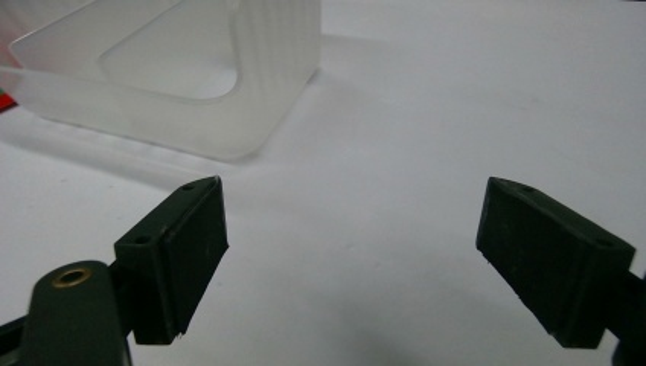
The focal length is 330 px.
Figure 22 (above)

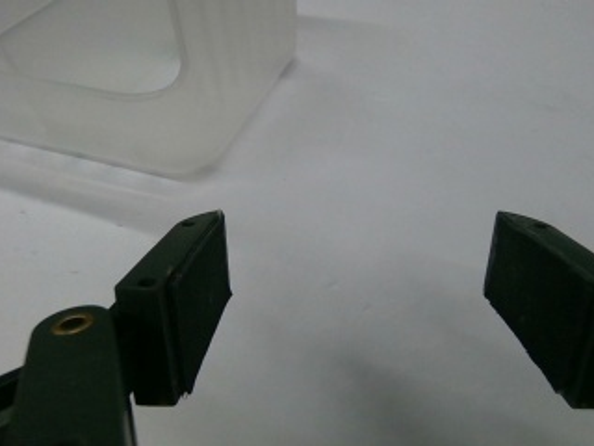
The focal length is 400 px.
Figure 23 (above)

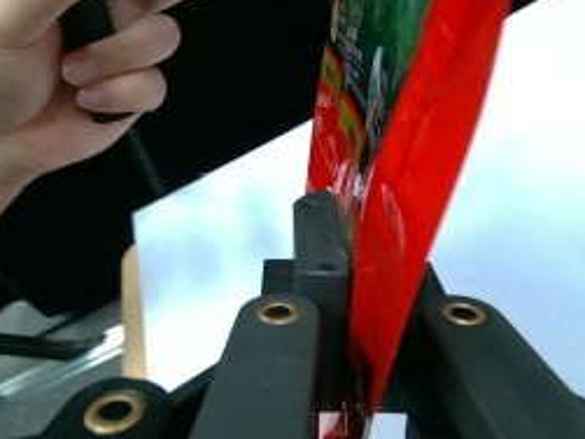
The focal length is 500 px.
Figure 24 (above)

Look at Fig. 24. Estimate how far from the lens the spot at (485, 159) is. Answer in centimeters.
roughly 27.9 cm
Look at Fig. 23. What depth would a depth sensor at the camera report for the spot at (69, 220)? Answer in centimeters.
roughly 19.3 cm
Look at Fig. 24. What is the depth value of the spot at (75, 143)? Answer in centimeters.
roughly 24.0 cm
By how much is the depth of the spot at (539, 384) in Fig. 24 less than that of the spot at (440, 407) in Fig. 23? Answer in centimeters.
6.6 cm
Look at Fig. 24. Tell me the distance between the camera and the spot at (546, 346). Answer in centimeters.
roughly 18.8 cm
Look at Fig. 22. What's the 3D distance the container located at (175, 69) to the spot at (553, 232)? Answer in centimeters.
roughly 24.8 cm
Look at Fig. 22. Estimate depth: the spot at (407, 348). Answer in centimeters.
roughly 13.2 cm
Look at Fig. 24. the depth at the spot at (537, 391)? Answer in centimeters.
roughly 5.7 cm
